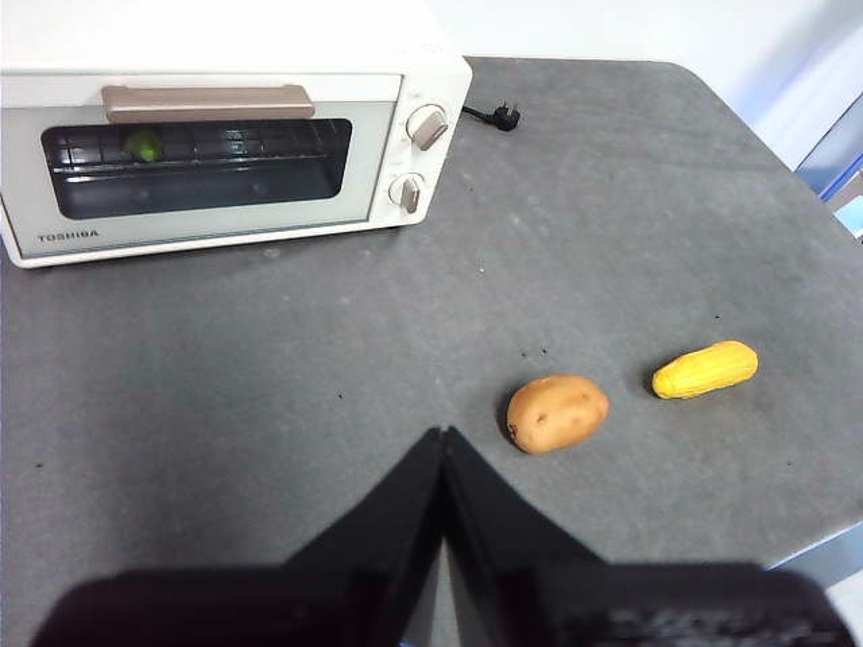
Depth-wise, along the approach, the cream-white toaster oven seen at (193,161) lies in front of the fingers by 14.9 inches.
The sideways and vertical offset from the gripper's axis to the cream-white toaster oven is 7.6 inches to the left and 0.9 inches up.
